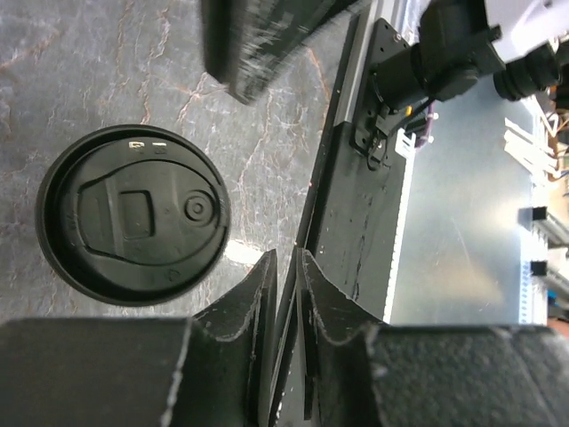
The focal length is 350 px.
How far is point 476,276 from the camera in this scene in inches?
20.99

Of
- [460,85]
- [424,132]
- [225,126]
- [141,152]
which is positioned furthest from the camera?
[424,132]

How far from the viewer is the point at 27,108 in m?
0.227

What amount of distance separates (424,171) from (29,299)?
45.8 centimetres

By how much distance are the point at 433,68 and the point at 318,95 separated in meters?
0.119

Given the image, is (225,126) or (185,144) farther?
(225,126)

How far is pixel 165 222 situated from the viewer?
0.162 meters

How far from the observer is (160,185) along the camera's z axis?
6.38 inches

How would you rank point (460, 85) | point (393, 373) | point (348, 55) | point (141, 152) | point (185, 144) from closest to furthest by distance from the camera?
point (393, 373), point (141, 152), point (185, 144), point (460, 85), point (348, 55)

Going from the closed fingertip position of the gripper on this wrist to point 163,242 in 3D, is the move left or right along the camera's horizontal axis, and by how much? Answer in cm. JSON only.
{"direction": "left", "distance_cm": 5.7}

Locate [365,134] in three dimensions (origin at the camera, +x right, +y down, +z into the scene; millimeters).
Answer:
(90, -94, 410)

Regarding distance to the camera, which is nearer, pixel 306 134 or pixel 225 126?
pixel 225 126

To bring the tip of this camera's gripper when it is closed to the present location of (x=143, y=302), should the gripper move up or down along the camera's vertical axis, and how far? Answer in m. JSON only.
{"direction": "down", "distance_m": 0.022}

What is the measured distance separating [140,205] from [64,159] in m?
0.037

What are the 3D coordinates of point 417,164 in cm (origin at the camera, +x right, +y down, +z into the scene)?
(17.6, -6.9, 47.8)

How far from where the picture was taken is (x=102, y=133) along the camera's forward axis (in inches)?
6.29

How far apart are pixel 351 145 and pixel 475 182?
0.288 metres

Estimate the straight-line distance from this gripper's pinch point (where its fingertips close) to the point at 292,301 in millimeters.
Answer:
195

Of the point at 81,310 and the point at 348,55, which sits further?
the point at 348,55

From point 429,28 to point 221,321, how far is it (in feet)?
1.224

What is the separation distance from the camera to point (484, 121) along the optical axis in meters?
0.622

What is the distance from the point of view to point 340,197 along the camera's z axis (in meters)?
0.384

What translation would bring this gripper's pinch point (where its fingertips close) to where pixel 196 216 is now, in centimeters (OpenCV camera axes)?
(-4.4, -1.8, 2.2)

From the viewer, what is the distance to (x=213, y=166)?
18.8 cm

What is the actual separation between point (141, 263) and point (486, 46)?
0.333 meters

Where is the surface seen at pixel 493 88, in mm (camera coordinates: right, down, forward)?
(392, -242, 662)

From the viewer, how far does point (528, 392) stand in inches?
1.18
